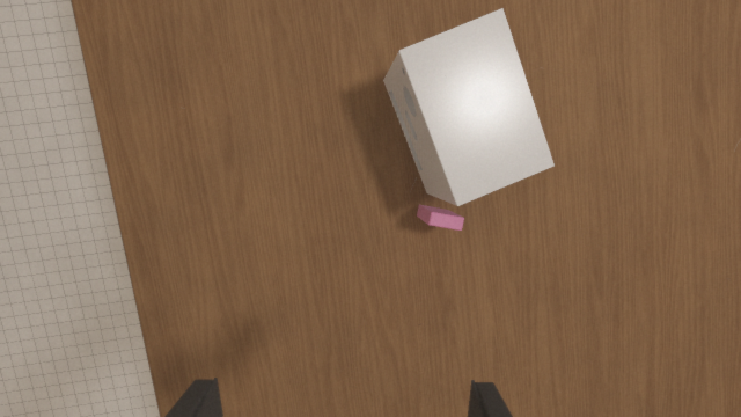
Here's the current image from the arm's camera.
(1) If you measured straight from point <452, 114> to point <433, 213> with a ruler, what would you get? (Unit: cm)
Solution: 8.8
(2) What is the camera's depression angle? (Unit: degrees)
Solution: 81
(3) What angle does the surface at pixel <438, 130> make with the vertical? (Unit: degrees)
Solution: 90
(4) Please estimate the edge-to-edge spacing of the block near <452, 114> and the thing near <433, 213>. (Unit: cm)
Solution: 1.2
